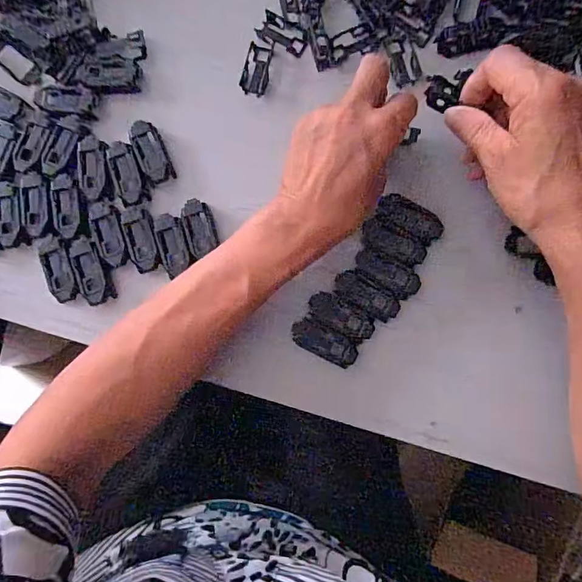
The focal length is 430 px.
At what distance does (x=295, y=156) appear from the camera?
280mm

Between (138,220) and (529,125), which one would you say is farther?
(138,220)

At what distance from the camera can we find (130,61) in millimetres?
343

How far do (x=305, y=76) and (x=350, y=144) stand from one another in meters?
0.125

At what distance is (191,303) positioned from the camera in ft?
0.895

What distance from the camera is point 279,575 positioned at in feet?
0.816

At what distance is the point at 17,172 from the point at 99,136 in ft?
0.226

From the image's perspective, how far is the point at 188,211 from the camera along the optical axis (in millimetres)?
328

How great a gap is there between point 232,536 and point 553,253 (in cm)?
31.9

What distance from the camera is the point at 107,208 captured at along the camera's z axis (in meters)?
0.331

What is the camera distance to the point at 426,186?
34.0cm

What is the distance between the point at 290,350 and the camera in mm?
331

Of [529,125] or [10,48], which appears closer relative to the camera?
[529,125]

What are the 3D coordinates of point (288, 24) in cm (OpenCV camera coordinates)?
(-0.2, -21.3, 34.6)

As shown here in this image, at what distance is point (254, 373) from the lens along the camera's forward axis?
32.4 cm

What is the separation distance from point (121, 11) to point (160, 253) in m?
0.205

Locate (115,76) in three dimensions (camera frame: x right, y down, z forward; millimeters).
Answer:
(-138, -168, 339)

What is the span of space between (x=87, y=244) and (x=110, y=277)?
0.103 ft

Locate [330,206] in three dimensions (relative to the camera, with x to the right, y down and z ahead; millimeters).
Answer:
(24, -53, 270)

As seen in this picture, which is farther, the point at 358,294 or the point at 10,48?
the point at 10,48

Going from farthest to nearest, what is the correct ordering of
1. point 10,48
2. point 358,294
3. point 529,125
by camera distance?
point 10,48, point 358,294, point 529,125

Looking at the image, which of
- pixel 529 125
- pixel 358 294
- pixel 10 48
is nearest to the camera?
pixel 529 125

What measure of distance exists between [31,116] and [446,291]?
13.84 inches
